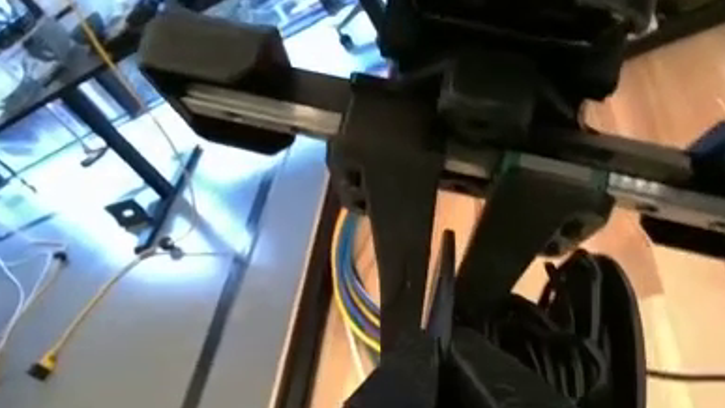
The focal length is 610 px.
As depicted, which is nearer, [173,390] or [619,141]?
[619,141]

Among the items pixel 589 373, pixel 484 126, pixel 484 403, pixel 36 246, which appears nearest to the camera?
pixel 484 403

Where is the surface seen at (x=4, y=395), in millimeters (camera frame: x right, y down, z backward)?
(-1519, 815, -2506)

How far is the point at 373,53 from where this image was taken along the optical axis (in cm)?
294.2

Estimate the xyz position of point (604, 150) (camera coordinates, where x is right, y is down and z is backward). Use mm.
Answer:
(64, -14, -162)

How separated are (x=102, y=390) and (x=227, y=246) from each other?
71.4cm

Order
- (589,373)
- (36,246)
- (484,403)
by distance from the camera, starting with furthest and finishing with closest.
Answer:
1. (36,246)
2. (589,373)
3. (484,403)

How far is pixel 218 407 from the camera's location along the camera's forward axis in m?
1.791

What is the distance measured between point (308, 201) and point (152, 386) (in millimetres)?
890

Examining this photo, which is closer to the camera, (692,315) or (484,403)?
(484,403)

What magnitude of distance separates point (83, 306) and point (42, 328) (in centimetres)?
25.8

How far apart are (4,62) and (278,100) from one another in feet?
8.689

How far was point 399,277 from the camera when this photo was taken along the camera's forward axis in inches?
6.15

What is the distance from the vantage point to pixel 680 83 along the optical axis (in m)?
0.518

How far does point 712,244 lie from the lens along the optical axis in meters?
0.183

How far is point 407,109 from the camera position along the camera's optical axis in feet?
0.531

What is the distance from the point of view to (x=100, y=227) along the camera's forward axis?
3252mm

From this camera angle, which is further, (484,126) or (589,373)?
(484,126)

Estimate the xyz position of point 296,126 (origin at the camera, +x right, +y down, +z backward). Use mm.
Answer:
(-19, -23, -183)

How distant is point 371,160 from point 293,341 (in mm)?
388

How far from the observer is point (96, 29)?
2241 mm

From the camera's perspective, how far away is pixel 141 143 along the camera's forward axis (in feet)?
11.353

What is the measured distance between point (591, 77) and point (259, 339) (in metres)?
1.876
